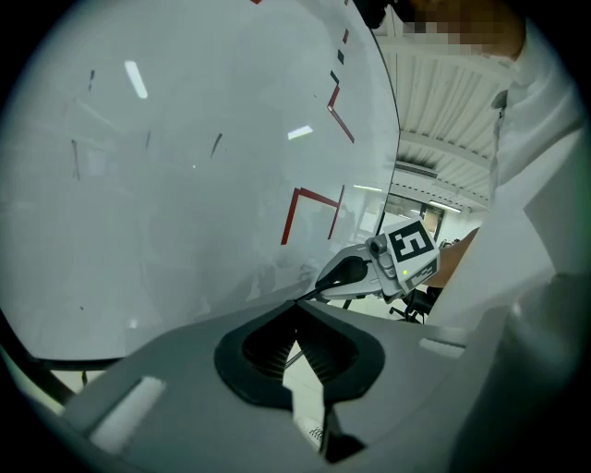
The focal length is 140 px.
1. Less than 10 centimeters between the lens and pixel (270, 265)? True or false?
false
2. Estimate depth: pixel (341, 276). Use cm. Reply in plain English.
From where the picture was taken, pixel (341, 276) is about 25.5 centimeters away.
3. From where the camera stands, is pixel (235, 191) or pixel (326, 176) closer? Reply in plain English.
Depth-wise, of pixel (235, 191) and pixel (326, 176), the nearer is pixel (235, 191).
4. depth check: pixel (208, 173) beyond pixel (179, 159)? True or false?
true
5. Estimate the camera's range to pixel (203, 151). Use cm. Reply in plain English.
The estimated depth of pixel (203, 151) from the camera is 8.9 centimeters.
